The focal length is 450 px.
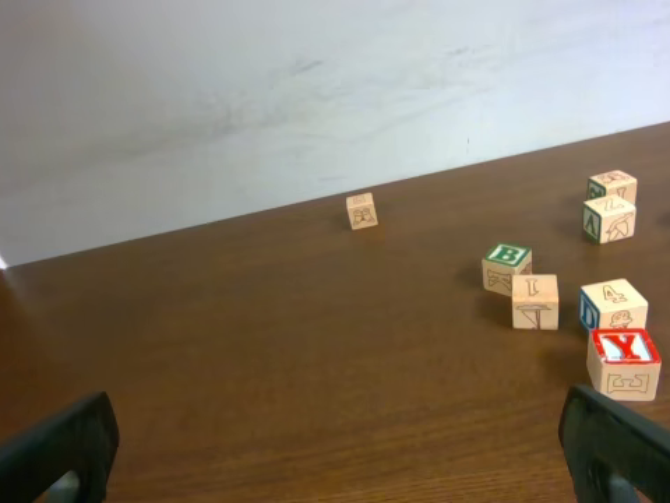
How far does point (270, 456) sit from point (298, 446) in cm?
1.9

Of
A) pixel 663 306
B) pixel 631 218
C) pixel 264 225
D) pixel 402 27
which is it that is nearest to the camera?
pixel 663 306

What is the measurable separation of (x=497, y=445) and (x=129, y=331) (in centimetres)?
36.1

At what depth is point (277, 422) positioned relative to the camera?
12.31 inches

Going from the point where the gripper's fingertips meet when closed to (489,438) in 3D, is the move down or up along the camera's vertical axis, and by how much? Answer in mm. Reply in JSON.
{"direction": "down", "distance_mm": 76}

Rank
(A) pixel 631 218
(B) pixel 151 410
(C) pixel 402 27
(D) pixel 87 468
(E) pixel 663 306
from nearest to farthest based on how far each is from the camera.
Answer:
1. (D) pixel 87 468
2. (E) pixel 663 306
3. (B) pixel 151 410
4. (A) pixel 631 218
5. (C) pixel 402 27

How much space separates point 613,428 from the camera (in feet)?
0.25

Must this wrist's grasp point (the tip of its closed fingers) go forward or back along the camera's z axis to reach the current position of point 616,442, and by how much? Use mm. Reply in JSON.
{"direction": "back", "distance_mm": 20}

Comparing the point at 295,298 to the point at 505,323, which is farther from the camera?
the point at 295,298

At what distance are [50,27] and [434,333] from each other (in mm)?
551

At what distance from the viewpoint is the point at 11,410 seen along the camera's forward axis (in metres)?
0.40

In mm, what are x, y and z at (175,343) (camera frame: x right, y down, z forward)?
(-149, 85, 423)

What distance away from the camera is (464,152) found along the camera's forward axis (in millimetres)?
602

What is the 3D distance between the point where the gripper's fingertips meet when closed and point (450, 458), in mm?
196

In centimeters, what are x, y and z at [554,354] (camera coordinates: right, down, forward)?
(14.9, 7.0, 30.4)

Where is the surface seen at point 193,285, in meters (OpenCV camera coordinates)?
(-0.157, 0.038, 0.506)

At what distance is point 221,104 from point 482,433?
1.577 ft

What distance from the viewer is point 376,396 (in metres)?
0.31

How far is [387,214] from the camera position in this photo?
0.54m

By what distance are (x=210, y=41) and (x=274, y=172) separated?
0.575 ft

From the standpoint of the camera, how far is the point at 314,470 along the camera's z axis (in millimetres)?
275

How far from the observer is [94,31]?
0.53 meters

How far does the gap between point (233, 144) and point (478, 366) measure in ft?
1.40

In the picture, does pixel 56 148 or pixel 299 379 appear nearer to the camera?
pixel 299 379

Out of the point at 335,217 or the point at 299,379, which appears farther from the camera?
the point at 335,217

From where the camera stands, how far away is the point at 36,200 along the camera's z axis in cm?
63.6

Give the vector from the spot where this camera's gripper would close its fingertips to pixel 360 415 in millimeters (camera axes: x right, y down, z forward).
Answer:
(17, 75, 206)
